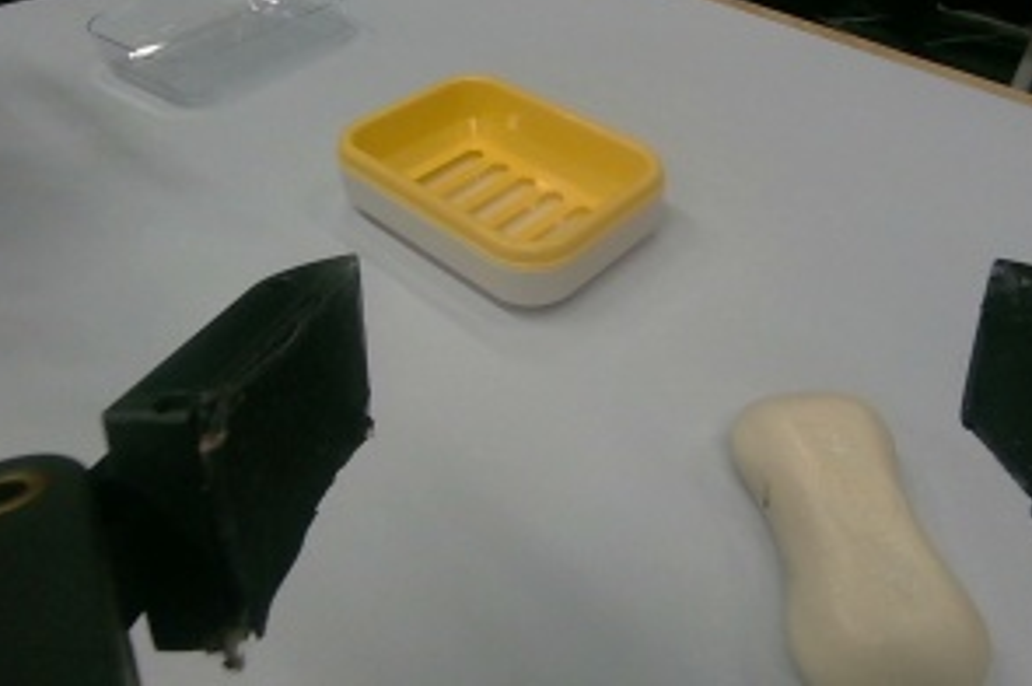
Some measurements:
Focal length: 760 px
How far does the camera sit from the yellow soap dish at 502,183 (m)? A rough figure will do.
Approx. 0.35 m
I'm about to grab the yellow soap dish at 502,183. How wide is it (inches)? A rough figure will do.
Approx. 5 in
